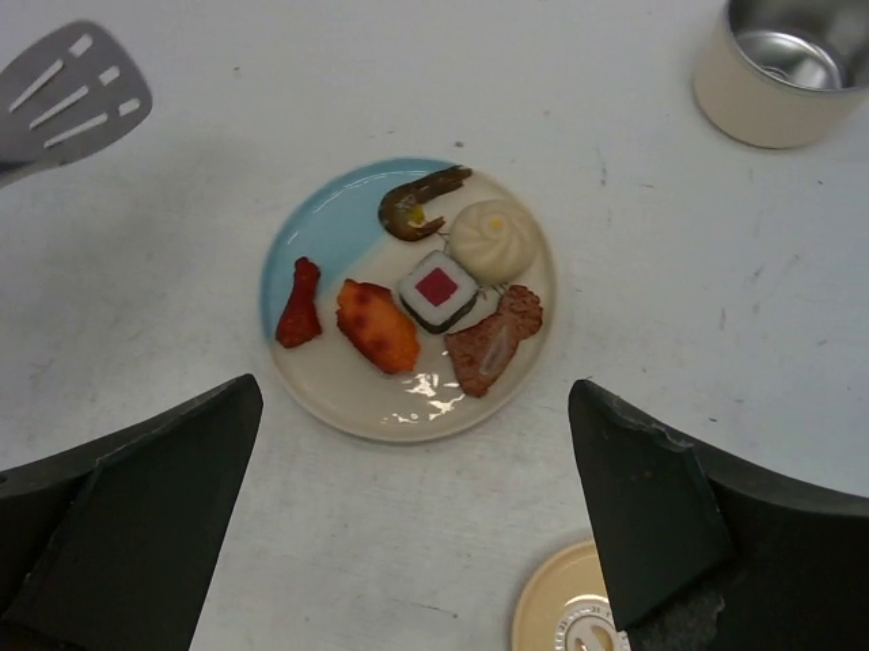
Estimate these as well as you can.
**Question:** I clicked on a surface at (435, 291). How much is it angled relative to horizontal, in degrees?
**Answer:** 1

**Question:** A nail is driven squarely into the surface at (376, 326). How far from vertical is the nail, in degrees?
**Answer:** 2

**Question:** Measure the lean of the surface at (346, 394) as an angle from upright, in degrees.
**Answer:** 89

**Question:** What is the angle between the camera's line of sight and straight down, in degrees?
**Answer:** 19

